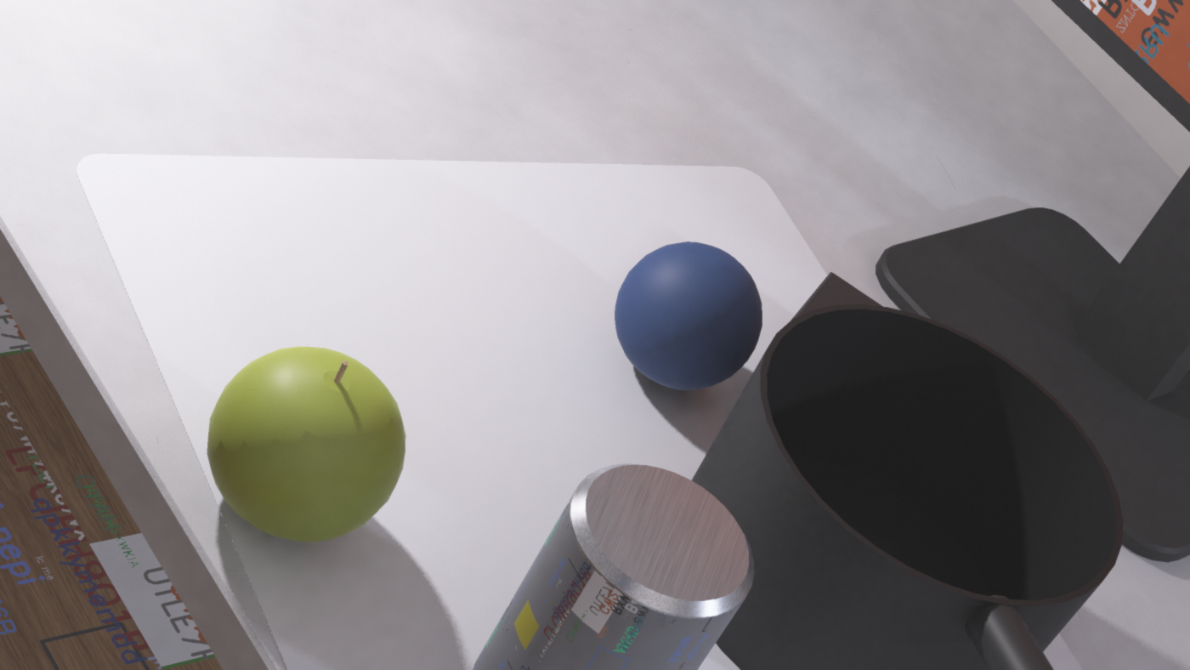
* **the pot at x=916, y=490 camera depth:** 1195 mm
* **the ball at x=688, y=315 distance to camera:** 1148 mm
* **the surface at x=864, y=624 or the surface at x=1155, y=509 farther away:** the surface at x=1155, y=509
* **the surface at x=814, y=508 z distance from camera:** 1025 mm
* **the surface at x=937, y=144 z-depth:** 1450 mm
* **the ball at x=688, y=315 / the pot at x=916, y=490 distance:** 141 mm
